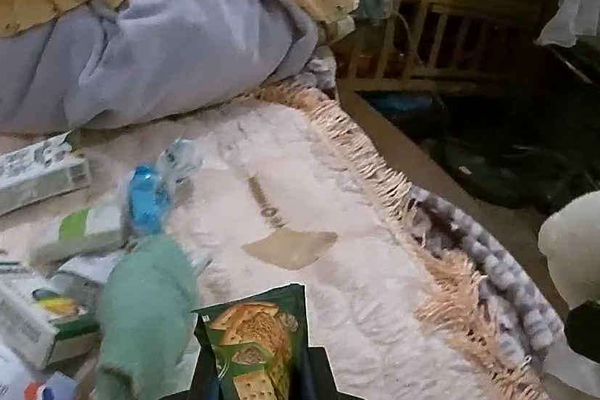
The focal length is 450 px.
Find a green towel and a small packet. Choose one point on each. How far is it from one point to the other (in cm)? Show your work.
Green towel: pixel (148, 302), depth ≈ 21.1 cm
Small packet: pixel (252, 338), depth ≈ 11.7 cm
Offset in the image plane ≈ 5.2 cm
Depth offset = 21.1 - 11.7 = 9.4 cm
Straight-line distance = √(offset in the image plane² + depth offset²) = √(5.2² + 9.4²) = 10.7 cm
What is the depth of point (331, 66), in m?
0.540
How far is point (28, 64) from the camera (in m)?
0.376
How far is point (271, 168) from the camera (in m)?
0.397
